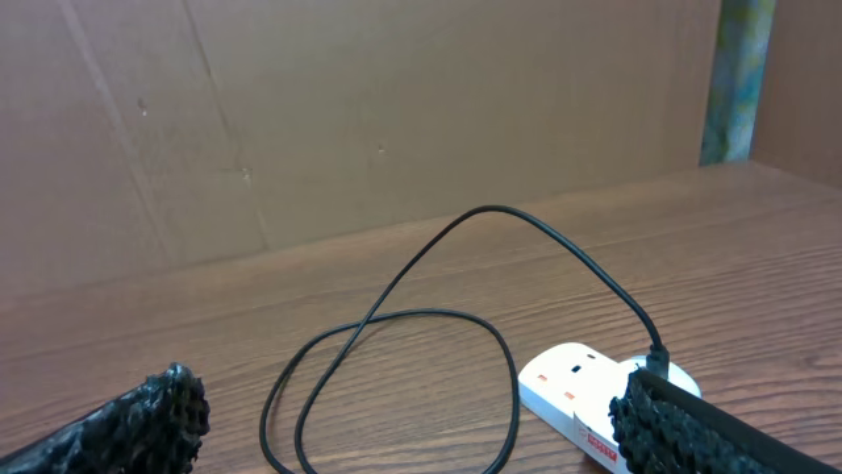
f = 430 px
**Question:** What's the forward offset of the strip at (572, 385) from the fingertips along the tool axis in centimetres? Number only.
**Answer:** 15

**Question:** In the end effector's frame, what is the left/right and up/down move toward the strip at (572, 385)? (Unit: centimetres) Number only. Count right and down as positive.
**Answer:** 11, 14

